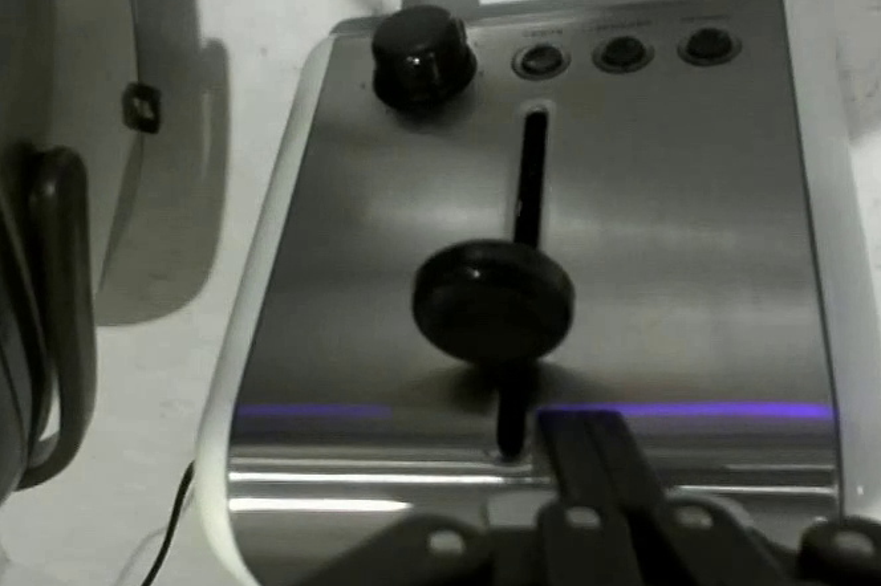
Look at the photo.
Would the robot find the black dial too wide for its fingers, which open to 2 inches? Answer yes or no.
no
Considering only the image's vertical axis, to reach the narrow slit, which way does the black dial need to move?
down
